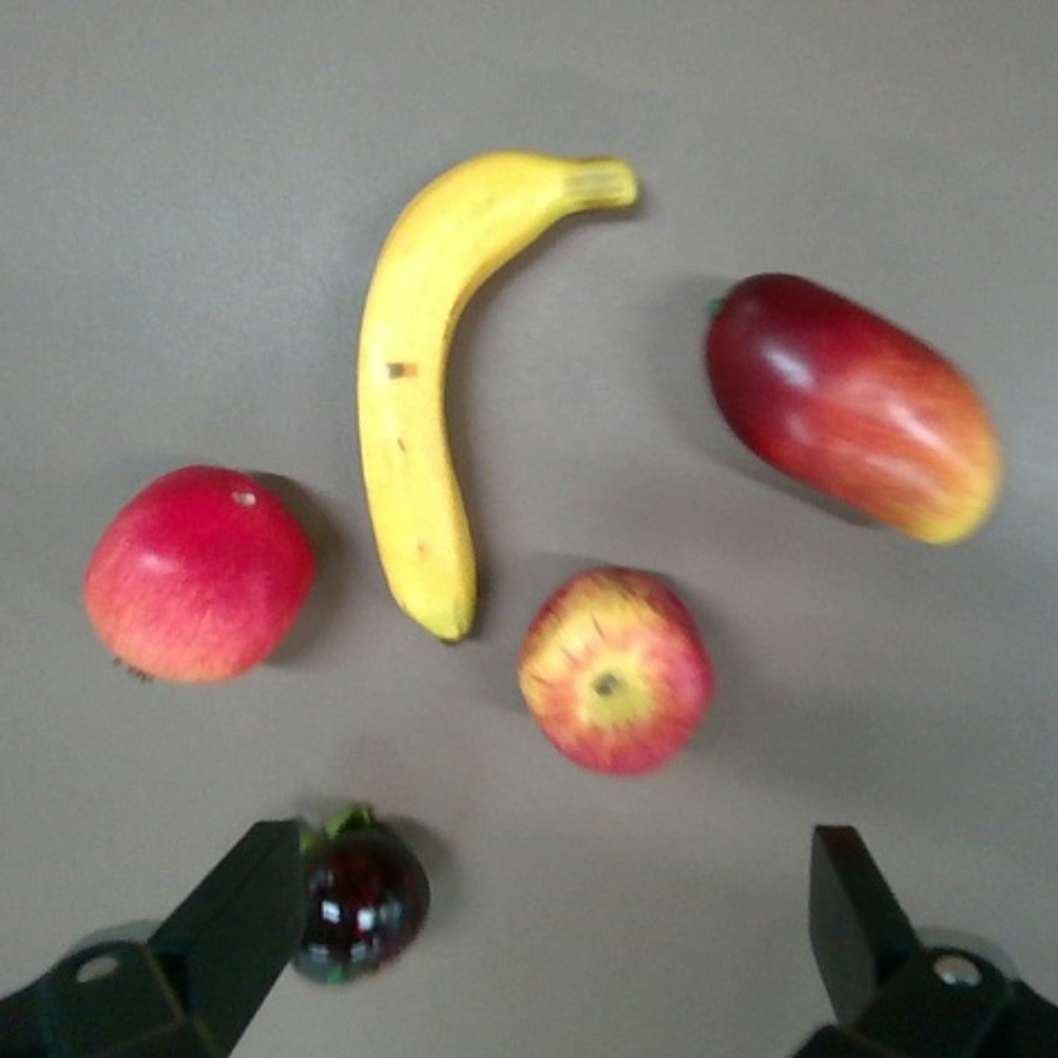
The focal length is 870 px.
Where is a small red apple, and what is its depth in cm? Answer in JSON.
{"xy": [197, 581], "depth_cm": 29.3}
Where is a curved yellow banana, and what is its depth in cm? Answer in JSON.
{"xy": [476, 217], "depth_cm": 30.3}
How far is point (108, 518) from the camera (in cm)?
35.7
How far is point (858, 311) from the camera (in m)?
0.293
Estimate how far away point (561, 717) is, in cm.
29.8
